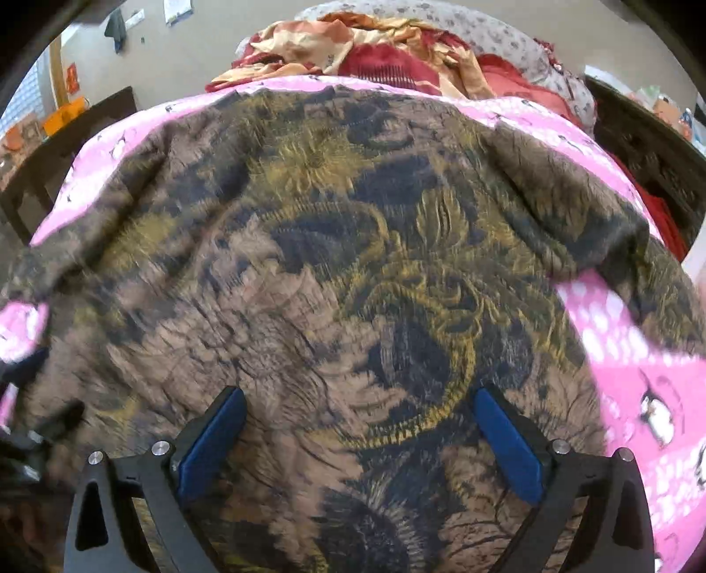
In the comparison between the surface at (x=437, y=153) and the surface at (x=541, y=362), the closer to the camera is the surface at (x=541, y=362).
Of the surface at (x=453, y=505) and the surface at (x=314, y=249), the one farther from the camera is the surface at (x=314, y=249).
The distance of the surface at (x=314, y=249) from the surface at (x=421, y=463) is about 122 millimeters.
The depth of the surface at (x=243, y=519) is 76 millimeters.
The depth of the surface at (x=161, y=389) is 108 millimeters.
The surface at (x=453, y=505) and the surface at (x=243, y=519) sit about 82 millimeters from each other.
